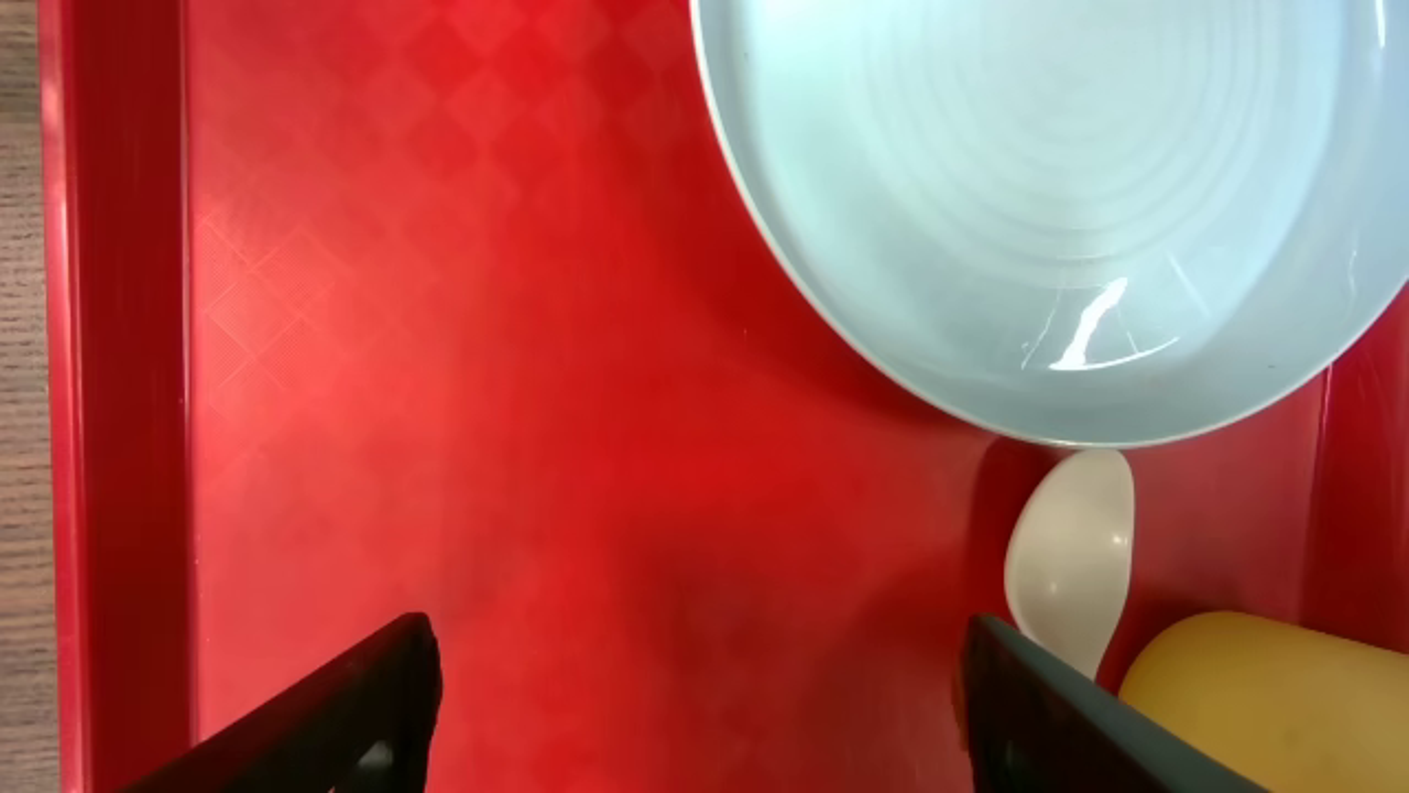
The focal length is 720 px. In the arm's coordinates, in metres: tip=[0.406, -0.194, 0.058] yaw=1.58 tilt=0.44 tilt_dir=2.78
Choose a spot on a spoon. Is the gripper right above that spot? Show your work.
Spoon: at (1073, 536)
Going straight down, the gripper lands at: (651, 537)
Error right in the picture ≈ 0.098 m
Error up in the picture ≈ -0.001 m
Picture right, in the arm's axes = (cos(yaw), sin(yaw)) = (cos(1.58), sin(1.58)) = (-0.009, 1.000)
Picture up, in the arm's axes = (-sin(yaw), cos(yaw)) = (-1.000, -0.009)
Move = error right × picture right + error up × picture up = 0.098 × (-0.009, 1.000) + (-0.001) × (-1.000, -0.009) = (0.000, 0.098) m
Target = tip + move = (0.406, -0.194) + (0.000, 0.098) = (0.406, -0.096) m
Distance to move = √(0.000² + 0.098²) = 0.098 m
Lined up (within 0.02 m)? 0.098 ≥ 0.02, so no
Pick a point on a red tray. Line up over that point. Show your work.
Red tray: at (463, 388)
Going straight down, the gripper lands at: (651, 537)
Error right in the picture ≈ -0.040 m
Error up in the picture ≈ 0.032 m
Picture right, in the arm's axes = (cos(yaw), sin(yaw)) = (cos(1.58), sin(1.58)) = (-0.009, 1.000)
Picture up, in the arm's axes = (-sin(yaw), cos(yaw)) = (-1.000, -0.009)
Move = error right × picture right + error up × picture up = -0.040 × (-0.009, 1.000) + 0.032 × (-1.000, -0.009) = (-0.032, -0.040) m
Target = tip + move = (0.406, -0.194) + (-0.032, -0.040) = (0.374, -0.234) m
Distance to move = √((-0.032)² + (-0.040)²) = 0.051 m
Lined up before the move (within 0.02 m)? 0.051 ≥ 0.02, so no
